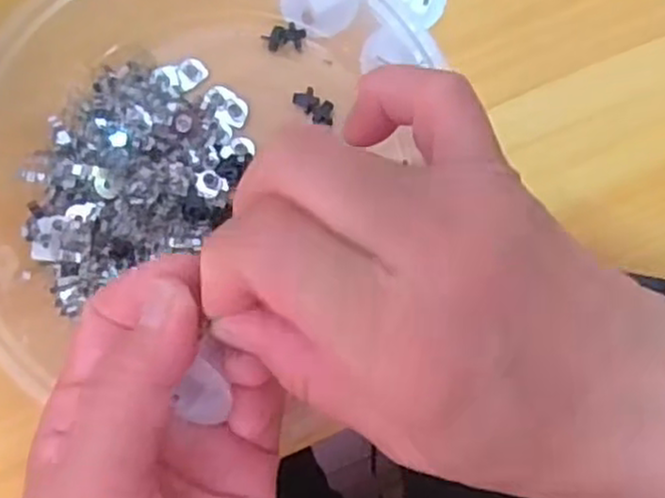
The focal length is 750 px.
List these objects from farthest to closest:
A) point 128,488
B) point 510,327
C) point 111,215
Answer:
1. point 111,215
2. point 128,488
3. point 510,327

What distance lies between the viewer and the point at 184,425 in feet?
0.743

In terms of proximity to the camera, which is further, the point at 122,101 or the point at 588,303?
the point at 122,101

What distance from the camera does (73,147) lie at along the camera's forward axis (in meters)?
0.303

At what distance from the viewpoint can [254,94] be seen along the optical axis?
1.037 feet

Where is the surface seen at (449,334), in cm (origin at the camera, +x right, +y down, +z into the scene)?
(2.5, 1.8, 15.8)

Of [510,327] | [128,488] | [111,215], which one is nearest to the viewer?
[510,327]

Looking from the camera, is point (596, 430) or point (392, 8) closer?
point (596, 430)

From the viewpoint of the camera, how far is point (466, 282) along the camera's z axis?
16.0cm

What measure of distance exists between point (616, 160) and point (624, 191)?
0.53 inches

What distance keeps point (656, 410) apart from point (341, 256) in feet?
0.273

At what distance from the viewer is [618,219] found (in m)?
0.306

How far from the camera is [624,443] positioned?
0.569 ft

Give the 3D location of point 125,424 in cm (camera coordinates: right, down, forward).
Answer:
(-5.1, 4.3, 18.7)

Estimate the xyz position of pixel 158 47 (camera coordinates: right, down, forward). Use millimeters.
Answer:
(-73, -84, 316)

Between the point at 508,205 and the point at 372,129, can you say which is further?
the point at 372,129

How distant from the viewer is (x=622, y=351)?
17.6 cm

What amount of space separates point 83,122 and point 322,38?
104 millimetres

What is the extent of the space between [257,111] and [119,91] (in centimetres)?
5.7

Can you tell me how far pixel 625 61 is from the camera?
0.314 meters

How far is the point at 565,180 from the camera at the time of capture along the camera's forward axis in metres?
0.305

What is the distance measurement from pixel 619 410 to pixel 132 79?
0.230m
